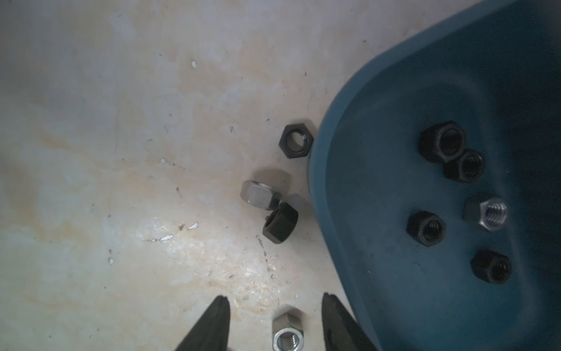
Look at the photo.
1. On the screen, to get to the black nut at (425,224), which vertical direction does the silvery nut at (287,325) need to take?
up
2. The black nut at (425,224) stays put; if you carried the silvery nut at (287,325) there, would you move it right or left across the image?
right
3. Moving the silver nut at (258,194) toward the black nut at (425,224): is that a move to the left or to the right in this view?
right
